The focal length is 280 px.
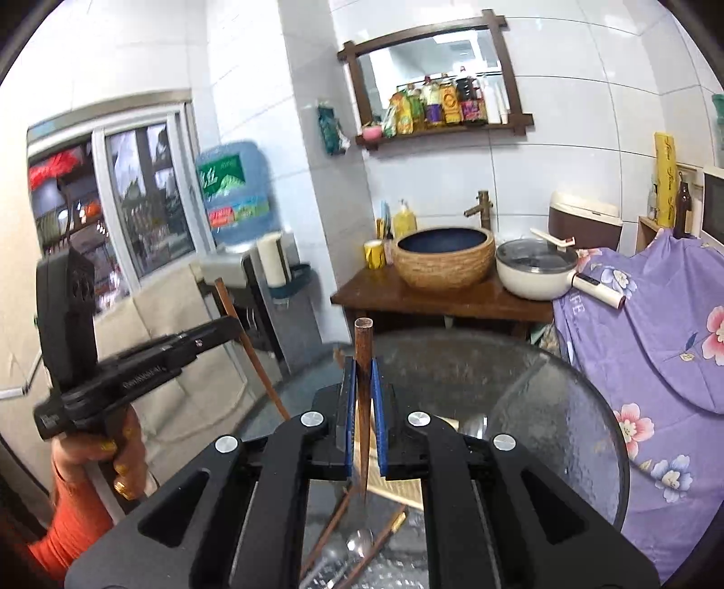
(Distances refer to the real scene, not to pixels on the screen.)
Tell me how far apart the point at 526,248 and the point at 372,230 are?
2.441ft

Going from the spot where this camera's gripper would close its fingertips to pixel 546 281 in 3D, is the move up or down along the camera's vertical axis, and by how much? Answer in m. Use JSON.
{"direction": "up", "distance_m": 0.067}

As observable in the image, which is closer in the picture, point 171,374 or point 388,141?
point 171,374

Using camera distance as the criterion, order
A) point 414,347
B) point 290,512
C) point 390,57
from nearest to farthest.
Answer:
point 290,512 → point 414,347 → point 390,57

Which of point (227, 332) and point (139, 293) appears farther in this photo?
point (139, 293)

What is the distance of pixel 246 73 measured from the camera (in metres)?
0.824

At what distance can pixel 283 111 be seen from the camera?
2.781 ft

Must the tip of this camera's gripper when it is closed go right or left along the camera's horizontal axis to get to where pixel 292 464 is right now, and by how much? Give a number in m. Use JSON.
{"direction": "left", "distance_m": 0.019}

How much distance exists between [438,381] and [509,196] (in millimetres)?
854

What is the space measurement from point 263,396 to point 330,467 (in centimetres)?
62.9

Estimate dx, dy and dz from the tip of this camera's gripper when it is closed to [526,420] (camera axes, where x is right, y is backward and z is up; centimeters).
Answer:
(30.0, -27.6, -19.8)

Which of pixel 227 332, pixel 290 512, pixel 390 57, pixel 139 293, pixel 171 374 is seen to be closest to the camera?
pixel 290 512

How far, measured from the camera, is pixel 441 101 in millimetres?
865

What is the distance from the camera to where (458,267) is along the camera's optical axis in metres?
0.826

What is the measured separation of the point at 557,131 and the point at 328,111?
929 mm

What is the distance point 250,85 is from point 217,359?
48.23 inches

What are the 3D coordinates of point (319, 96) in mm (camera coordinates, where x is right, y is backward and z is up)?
(-171, -915, 788)

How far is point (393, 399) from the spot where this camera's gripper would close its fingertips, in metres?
0.039

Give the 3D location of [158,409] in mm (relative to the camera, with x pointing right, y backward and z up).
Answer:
(-855, -862, -492)

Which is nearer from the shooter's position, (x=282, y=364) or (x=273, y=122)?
(x=273, y=122)

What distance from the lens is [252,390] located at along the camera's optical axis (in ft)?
4.341

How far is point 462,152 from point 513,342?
80.6 centimetres

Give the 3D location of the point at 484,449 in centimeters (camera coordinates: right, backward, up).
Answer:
(3.6, -6.7, -4.6)

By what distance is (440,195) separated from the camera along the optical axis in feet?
3.737

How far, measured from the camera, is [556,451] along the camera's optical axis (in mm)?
324

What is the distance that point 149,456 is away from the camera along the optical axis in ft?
2.556

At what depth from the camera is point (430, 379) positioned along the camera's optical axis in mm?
575
